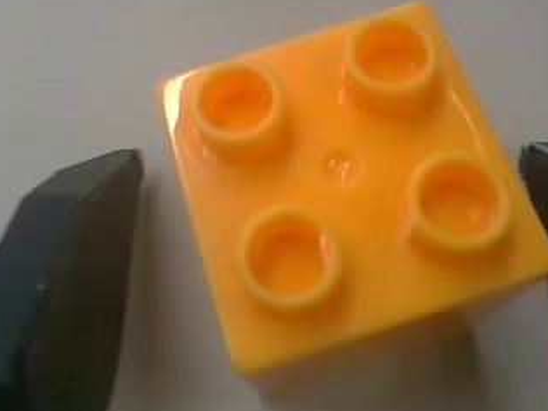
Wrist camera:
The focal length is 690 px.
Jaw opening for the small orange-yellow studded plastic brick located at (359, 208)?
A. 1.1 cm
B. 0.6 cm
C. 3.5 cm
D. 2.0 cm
C
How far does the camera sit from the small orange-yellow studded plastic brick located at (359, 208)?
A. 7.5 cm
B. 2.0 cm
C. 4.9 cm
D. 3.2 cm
A
